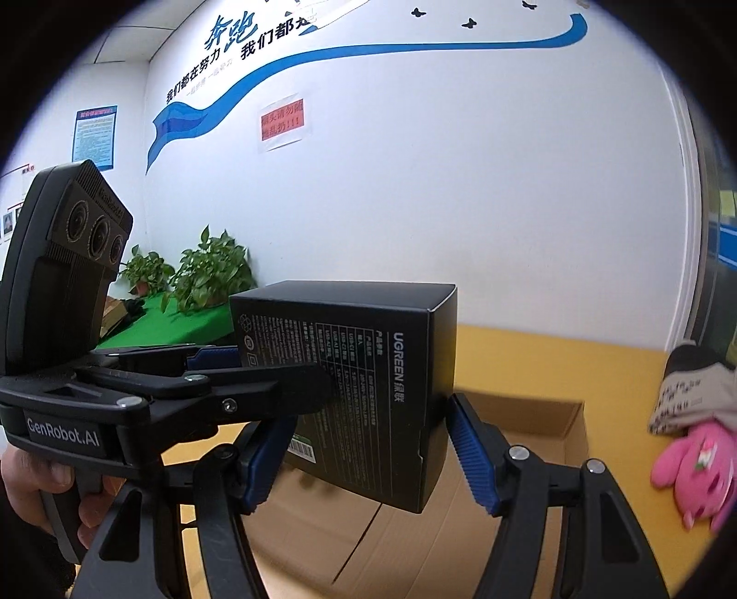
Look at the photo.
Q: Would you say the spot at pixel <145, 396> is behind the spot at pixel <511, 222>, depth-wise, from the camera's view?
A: no
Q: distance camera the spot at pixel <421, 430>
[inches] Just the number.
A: 3.6
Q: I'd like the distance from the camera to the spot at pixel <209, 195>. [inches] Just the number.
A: 45.8
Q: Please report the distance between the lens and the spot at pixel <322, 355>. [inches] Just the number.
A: 4.0
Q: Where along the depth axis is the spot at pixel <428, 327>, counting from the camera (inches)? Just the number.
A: 3.1
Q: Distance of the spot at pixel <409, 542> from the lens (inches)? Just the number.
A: 10.3
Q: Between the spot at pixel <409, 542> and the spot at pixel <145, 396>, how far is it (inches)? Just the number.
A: 13.3
